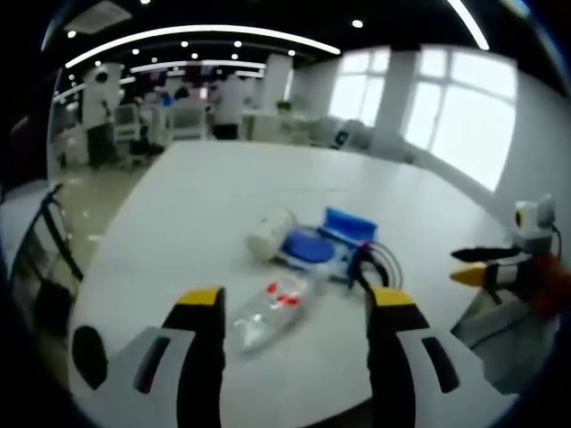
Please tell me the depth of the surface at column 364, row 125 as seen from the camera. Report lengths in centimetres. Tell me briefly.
The surface at column 364, row 125 has a depth from the camera of 252cm.
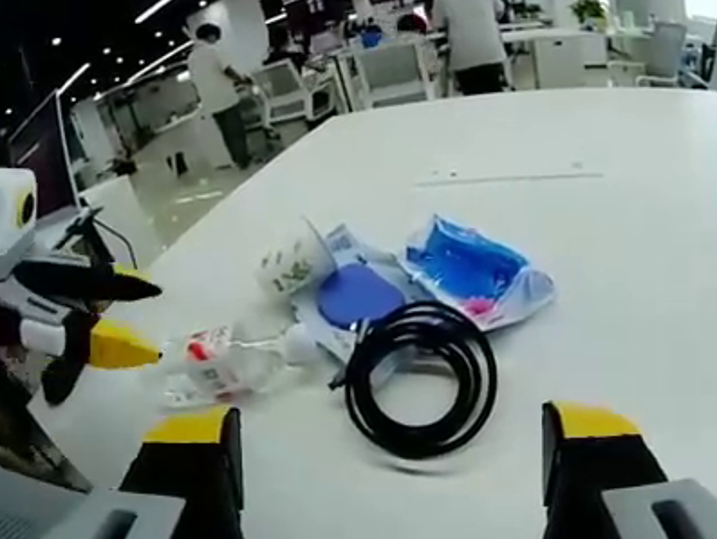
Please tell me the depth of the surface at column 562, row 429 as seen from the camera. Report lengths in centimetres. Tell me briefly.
The surface at column 562, row 429 has a depth from the camera of 8cm.
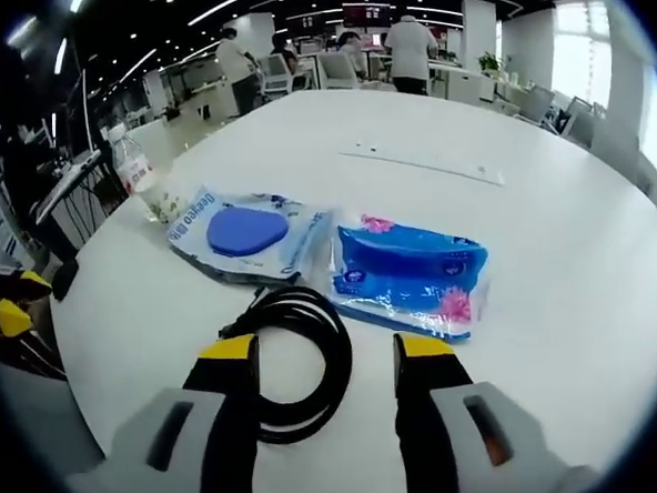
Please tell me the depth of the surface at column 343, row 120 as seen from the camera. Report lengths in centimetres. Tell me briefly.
The surface at column 343, row 120 has a depth from the camera of 52cm.
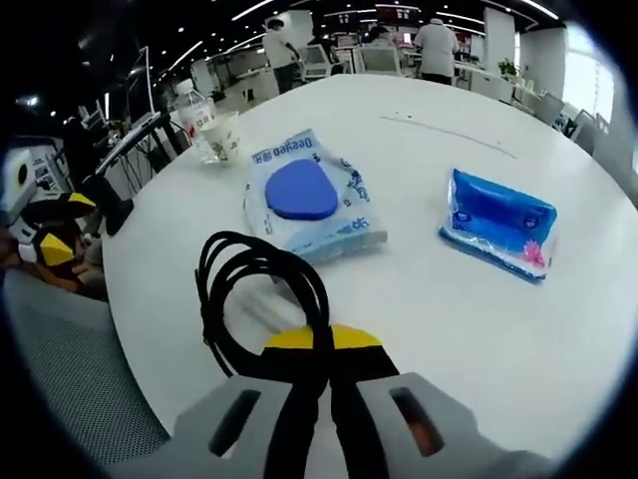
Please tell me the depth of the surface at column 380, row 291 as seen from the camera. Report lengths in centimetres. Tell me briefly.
The surface at column 380, row 291 has a depth from the camera of 15cm.
